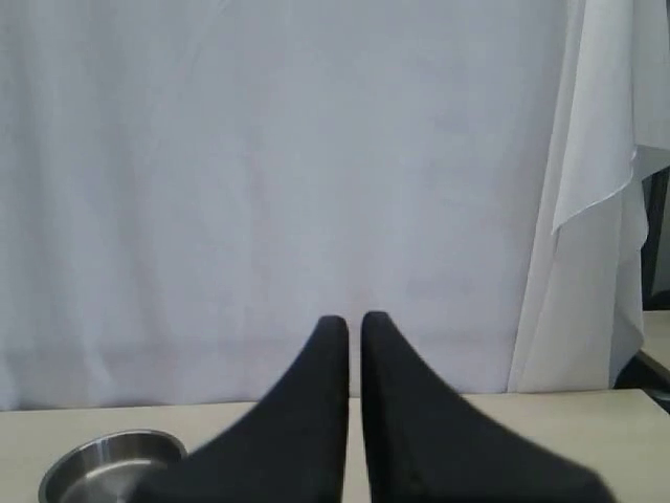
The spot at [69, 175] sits 80.3cm from the camera.
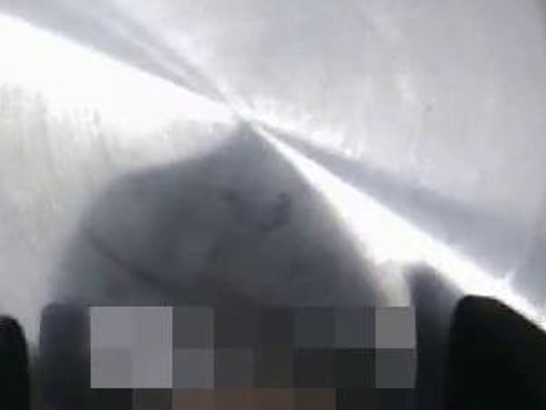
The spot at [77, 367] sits 14.5cm from the camera.
